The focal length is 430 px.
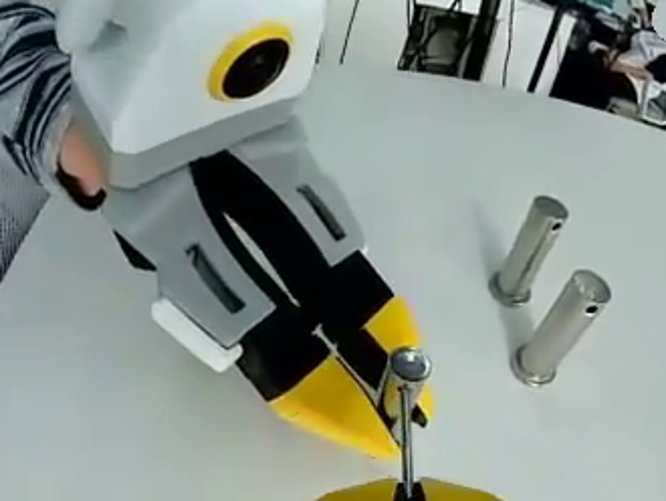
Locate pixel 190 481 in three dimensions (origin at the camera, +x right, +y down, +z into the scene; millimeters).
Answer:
(-60, 90, 147)

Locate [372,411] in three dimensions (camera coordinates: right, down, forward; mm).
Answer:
(12, 52, 132)

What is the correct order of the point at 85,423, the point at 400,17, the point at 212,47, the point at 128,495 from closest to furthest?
the point at 212,47
the point at 128,495
the point at 85,423
the point at 400,17

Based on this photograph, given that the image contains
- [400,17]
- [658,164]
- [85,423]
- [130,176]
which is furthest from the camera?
[400,17]

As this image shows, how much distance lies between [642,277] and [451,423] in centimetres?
20.6

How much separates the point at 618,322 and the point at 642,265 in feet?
0.270

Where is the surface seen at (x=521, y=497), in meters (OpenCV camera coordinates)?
(0.078, 0.105, 0.147)

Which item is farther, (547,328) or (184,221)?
(547,328)

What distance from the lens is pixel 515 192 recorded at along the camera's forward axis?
316 mm

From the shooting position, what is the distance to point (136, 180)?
119mm

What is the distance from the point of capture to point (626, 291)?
0.245 metres

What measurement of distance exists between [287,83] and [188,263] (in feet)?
0.210

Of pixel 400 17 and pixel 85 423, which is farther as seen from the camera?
pixel 400 17

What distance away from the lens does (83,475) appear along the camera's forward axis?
0.464ft

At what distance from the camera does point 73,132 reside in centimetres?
13.5

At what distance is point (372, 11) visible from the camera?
69.93 inches

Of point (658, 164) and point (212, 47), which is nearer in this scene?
point (212, 47)

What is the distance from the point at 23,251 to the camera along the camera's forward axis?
0.769 feet

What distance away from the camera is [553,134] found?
0.421 metres

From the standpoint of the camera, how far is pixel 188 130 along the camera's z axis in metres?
0.117

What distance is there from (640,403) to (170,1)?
0.888 ft

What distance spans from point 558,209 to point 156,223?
0.179 meters

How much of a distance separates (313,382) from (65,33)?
0.129 metres
